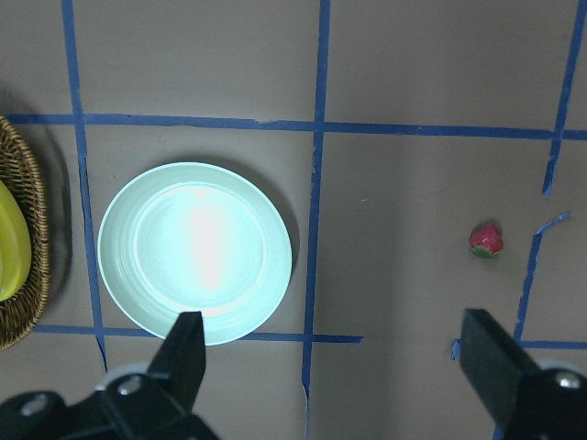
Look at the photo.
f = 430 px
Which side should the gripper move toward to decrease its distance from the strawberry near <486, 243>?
right
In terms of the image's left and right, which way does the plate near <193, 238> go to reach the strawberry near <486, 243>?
right
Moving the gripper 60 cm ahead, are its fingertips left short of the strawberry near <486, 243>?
nope
